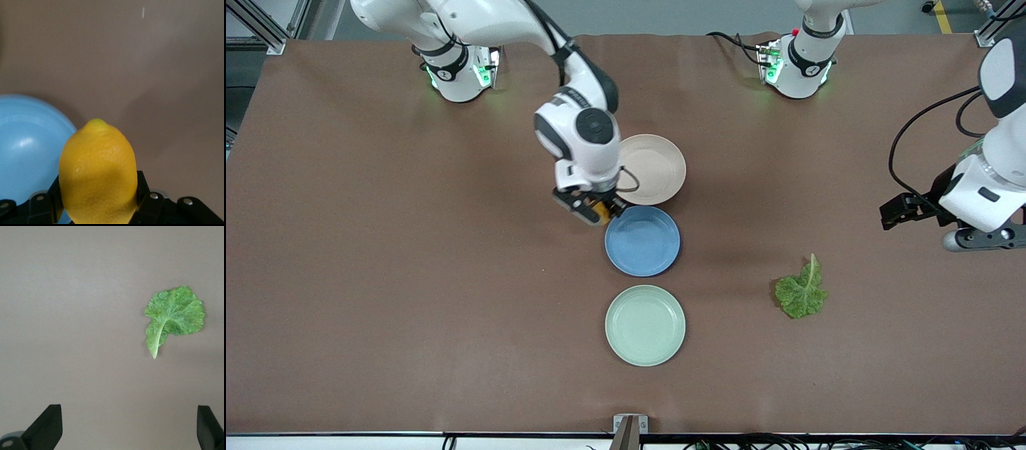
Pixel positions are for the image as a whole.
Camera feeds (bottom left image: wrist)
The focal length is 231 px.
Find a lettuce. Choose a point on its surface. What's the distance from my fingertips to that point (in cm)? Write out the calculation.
Where the fingertips would meet: at (129, 418), depth ≈ 16.4 cm
Lettuce: at (174, 313), depth ≈ 51.2 cm
Ahead = object depth − fingertip depth = 51.2 − 16.4 = 34.8 cm
Right of the fingertips ≈ 7.9 cm
Down from the fingertips ≈ -10.2 cm
Distance = √(ahead² + right² + down²) = √(34.8² + 7.9² + (-10.2)²) = 37.1 cm
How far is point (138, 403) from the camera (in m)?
0.559
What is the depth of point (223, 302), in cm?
51.7
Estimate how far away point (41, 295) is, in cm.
54.0
